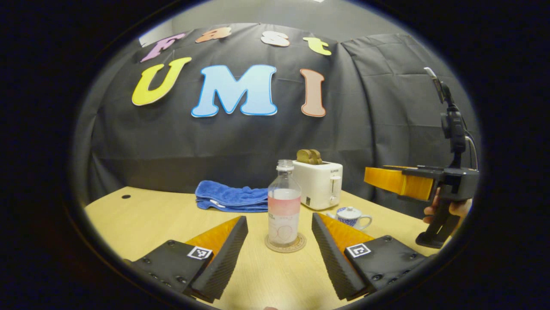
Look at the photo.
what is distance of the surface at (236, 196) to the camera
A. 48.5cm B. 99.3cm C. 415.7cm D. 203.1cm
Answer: A.
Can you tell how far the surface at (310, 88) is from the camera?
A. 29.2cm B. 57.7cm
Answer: B.
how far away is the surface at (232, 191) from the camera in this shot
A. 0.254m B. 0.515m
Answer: B.
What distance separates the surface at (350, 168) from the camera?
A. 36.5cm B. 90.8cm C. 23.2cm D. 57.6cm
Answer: D.
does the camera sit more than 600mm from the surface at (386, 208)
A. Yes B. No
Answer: B.
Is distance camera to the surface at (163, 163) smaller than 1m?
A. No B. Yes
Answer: B.
